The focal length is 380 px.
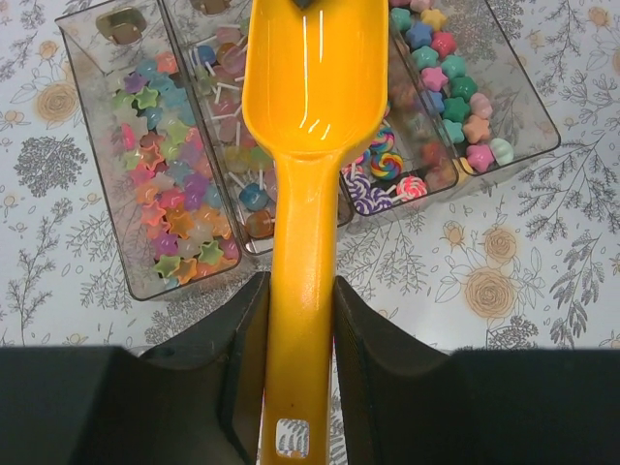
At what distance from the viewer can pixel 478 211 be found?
0.318 metres

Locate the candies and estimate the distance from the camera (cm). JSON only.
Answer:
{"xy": [170, 194], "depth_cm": 31.2}

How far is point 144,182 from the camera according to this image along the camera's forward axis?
31.5 centimetres

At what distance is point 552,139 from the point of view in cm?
27.2

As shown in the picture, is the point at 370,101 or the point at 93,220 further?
the point at 93,220

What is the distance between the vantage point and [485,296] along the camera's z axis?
0.995 ft

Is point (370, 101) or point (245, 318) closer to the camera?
point (245, 318)

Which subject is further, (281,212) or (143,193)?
(143,193)

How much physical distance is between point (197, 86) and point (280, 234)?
257mm

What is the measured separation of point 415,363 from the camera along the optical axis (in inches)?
2.67

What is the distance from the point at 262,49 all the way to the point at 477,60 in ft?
0.864

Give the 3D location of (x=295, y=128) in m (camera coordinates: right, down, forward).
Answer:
(-0.003, -0.048, 0.171)

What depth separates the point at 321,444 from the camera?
12.2 centimetres

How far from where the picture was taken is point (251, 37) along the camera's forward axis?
6.65 inches

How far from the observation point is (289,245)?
13.5 cm

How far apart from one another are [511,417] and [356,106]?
0.155 metres

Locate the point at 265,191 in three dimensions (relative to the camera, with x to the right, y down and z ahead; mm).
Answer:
(-30, -37, 317)

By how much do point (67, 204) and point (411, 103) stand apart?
30.5 centimetres
